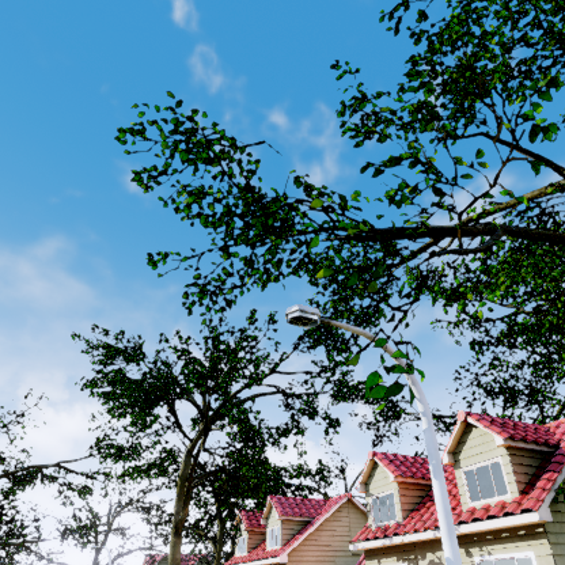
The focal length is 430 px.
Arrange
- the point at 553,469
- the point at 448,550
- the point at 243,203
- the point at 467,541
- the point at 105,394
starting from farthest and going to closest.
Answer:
the point at 105,394
the point at 467,541
the point at 553,469
the point at 243,203
the point at 448,550

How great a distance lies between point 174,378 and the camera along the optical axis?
1500 inches

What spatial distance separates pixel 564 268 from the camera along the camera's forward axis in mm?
9896

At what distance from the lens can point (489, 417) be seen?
44.3 ft

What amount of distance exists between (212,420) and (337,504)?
60.8ft

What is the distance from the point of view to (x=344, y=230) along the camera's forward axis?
796 centimetres

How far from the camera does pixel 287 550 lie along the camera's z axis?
21.3 meters

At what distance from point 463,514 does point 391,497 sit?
145 inches

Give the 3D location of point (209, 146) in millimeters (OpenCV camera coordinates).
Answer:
(-1429, -2694, 9062)

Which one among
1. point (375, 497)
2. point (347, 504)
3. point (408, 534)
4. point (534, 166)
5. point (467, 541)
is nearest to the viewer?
point (534, 166)

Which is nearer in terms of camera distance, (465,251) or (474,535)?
(465,251)

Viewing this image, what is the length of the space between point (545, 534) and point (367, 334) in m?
8.15

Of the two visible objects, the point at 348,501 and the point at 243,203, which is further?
the point at 348,501

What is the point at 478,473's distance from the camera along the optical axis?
491 inches

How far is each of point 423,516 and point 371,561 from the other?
3.23m

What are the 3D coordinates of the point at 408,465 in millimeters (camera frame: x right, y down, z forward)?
(4993, 7257, 16418)

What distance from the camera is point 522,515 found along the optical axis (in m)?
10.4

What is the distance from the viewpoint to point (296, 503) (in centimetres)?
2425

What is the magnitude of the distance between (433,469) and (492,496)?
7.66 m

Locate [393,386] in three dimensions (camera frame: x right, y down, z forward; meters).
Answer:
(0.91, 0.85, 3.43)

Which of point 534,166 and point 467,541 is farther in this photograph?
point 467,541

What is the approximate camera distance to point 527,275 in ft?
30.7

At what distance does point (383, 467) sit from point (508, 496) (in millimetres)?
5334
